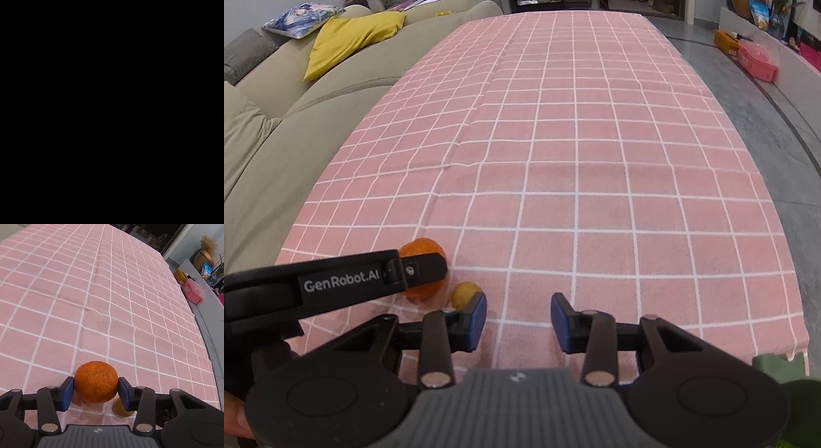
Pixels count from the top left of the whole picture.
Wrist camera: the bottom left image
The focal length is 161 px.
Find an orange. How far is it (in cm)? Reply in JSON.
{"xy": [95, 384], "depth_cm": 13.6}
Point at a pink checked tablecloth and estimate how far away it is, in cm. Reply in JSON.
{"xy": [53, 295], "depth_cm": 24.1}
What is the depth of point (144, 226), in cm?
288.6
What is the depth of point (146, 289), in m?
0.392
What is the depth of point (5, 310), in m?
0.191
